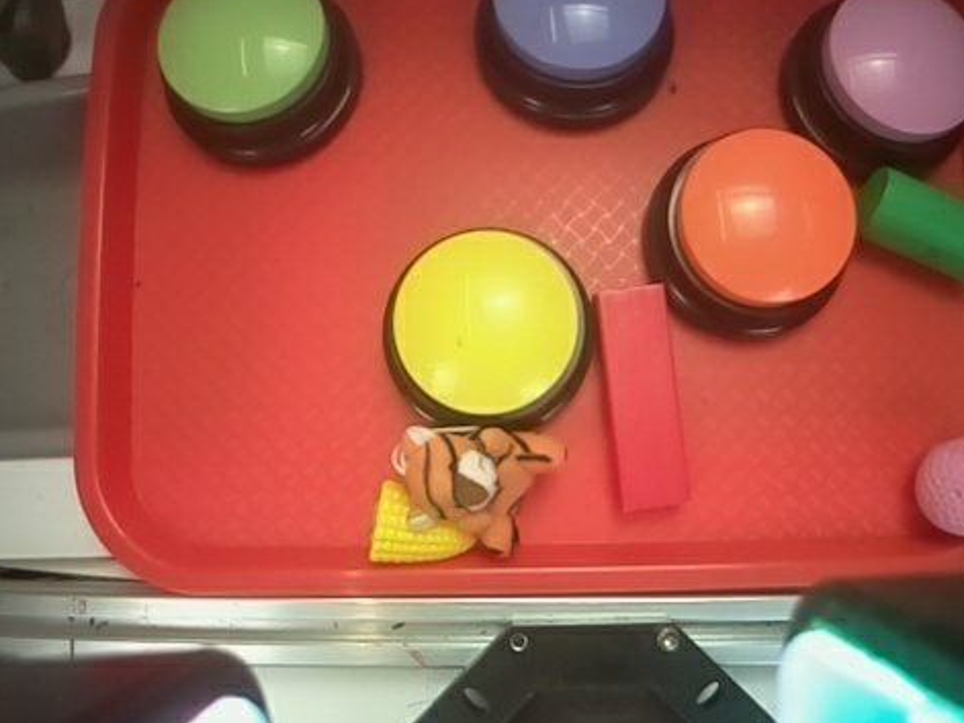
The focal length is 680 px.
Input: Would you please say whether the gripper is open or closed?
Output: The gripper is open.
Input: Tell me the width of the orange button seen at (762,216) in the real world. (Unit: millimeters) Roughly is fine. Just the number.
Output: 74
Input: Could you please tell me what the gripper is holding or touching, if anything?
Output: Nothing
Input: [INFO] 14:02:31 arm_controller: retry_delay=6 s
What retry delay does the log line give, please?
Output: 6 s
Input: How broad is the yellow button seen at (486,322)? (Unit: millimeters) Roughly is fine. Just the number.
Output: 80
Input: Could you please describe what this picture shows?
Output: A red tray holds several round, colourful buttons with black bases, along with a small tiger toy, a yellow corn toy, a red block, a green cylinder and a pink ball, with parts of a gripper at the bottom edge.
